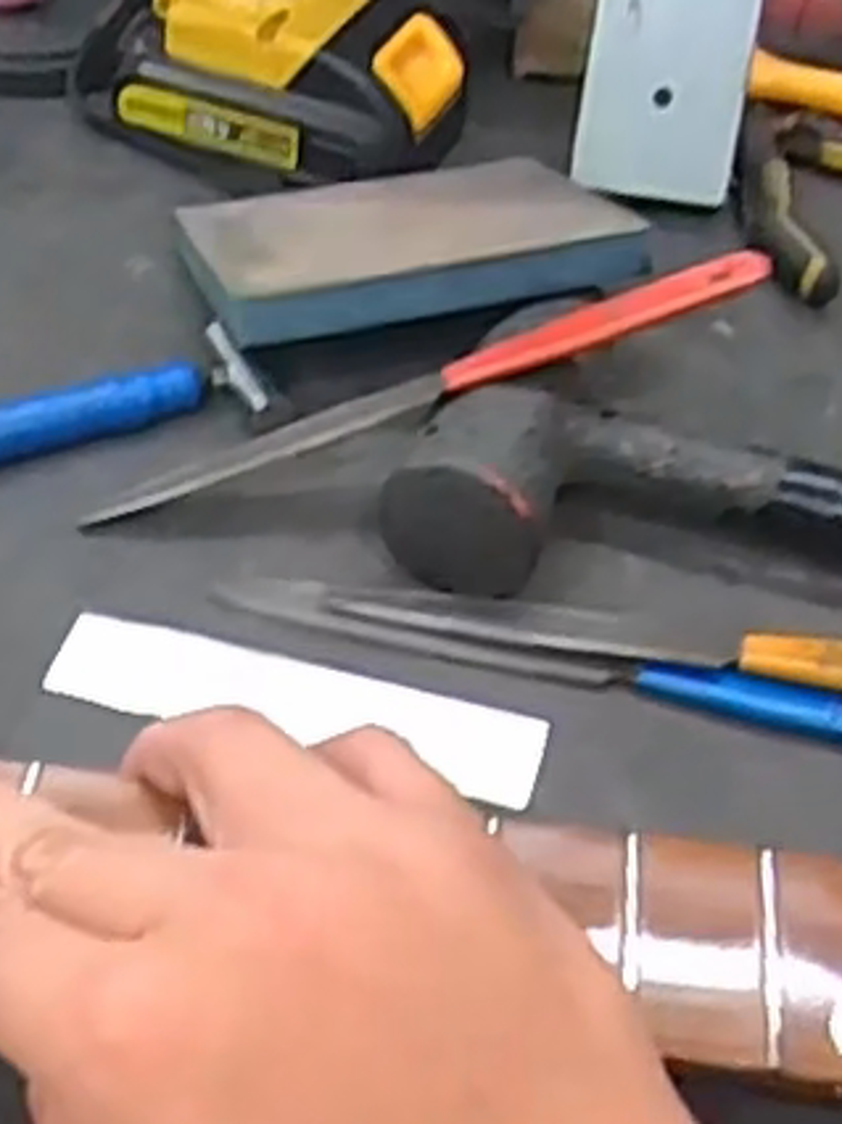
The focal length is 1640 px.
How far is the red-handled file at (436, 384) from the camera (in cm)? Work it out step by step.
Opposite edges: (83, 520), (768, 258)
Physical size ~ 19.0 cm
Apparent size = sqrt((768 - 83)**2 + (520 - 258)**2) = 733 px
Distance = focal length * physical size / apparent size = 1640 * 19.0 / 733 = 42.5 cm
